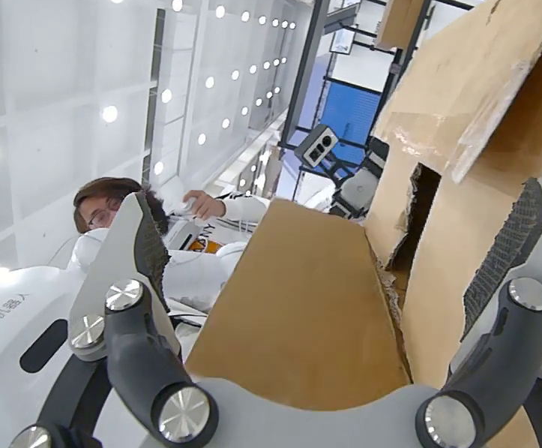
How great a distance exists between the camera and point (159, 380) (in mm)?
73

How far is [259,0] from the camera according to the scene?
19.105ft

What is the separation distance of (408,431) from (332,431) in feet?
0.04

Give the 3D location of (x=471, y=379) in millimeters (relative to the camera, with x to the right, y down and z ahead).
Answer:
(35, 28, 63)

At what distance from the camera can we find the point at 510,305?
68 mm

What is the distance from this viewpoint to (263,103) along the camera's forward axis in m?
6.46

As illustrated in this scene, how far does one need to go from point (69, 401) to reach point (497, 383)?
0.09m

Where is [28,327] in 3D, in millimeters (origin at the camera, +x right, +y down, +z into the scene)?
(-256, 108, 434)

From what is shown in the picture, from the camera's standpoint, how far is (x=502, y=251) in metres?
0.08

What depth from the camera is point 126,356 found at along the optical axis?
0.08 metres

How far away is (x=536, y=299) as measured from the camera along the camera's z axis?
67mm

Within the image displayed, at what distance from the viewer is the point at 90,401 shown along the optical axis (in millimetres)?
89

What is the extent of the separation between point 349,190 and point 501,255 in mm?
440

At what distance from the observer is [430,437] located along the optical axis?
5.5 centimetres

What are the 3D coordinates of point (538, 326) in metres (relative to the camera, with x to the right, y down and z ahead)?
(0.051, 0.021, 0.065)
